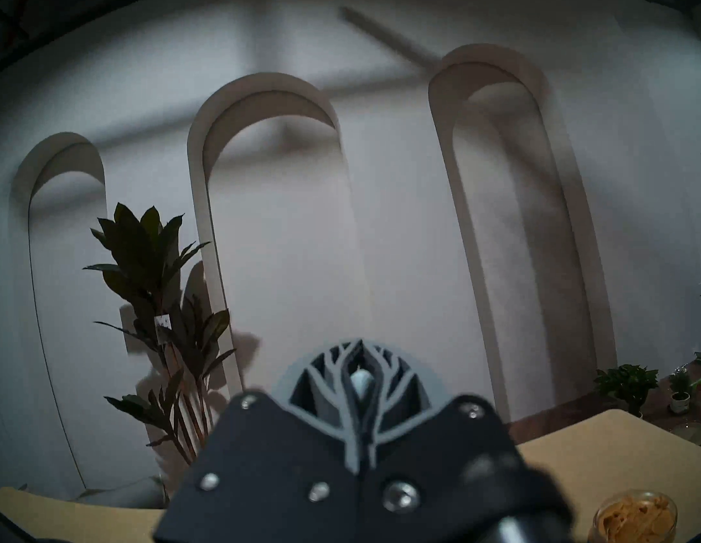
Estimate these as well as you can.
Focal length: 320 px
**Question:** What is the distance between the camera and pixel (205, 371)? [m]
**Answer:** Approximately 1.482 m.

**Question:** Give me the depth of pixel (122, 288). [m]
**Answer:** 1.271 m or so.

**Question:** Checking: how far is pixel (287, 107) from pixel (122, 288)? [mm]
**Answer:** Straight line: 1286 mm.

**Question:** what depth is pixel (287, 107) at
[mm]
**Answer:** Somewhere near 1746 mm.

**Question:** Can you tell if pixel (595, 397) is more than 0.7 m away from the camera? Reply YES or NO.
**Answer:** YES

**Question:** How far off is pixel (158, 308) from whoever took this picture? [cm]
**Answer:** Close to 136.2 cm.

